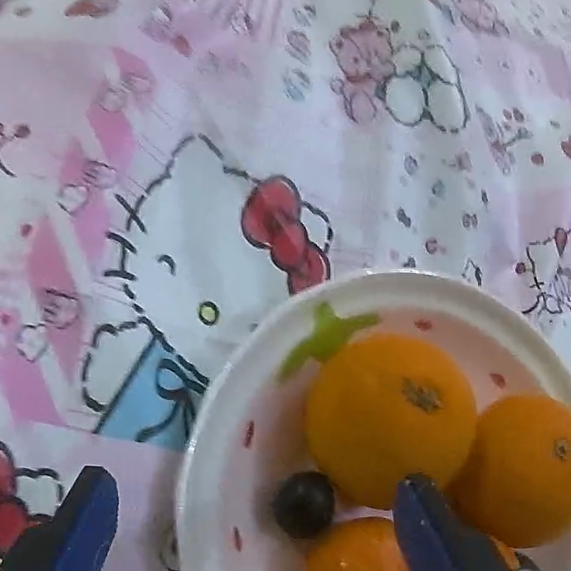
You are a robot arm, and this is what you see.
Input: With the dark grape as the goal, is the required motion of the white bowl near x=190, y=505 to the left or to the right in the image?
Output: Right
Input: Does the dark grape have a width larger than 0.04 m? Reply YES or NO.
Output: NO
